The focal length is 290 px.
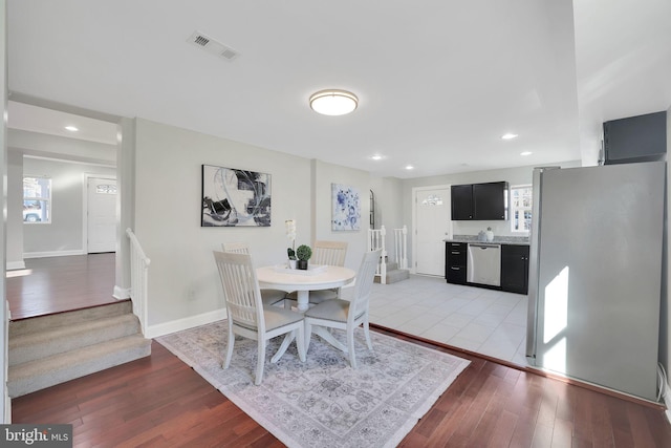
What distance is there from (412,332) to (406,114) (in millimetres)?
2379

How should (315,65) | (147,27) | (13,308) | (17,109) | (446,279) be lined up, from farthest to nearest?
(446,279), (17,109), (13,308), (315,65), (147,27)

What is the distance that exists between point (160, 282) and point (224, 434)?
78.6 inches

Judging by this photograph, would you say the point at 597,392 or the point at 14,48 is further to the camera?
the point at 597,392

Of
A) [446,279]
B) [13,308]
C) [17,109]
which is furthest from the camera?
[446,279]

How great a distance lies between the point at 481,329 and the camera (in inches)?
132

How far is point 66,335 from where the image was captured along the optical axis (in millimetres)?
2471

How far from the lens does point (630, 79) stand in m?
1.66

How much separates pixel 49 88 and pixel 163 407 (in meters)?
2.70

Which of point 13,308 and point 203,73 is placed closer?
point 203,73

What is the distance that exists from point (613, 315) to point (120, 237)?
4590 millimetres

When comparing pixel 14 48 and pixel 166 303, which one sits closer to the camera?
pixel 14 48

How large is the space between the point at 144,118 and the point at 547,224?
13.3 feet

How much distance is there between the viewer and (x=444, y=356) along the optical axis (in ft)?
8.80

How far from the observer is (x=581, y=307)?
7.56 ft

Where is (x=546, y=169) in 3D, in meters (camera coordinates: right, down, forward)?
(1.86, -0.48, 2.51)

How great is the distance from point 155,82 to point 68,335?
7.47ft

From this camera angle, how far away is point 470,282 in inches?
223

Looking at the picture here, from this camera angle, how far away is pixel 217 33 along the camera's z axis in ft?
5.55

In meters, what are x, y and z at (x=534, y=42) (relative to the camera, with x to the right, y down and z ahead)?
(1.21, -1.10, 1.74)

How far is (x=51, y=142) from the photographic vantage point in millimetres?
4266

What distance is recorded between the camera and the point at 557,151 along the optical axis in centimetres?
434

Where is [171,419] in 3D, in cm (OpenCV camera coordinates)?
(-105, 125, 183)
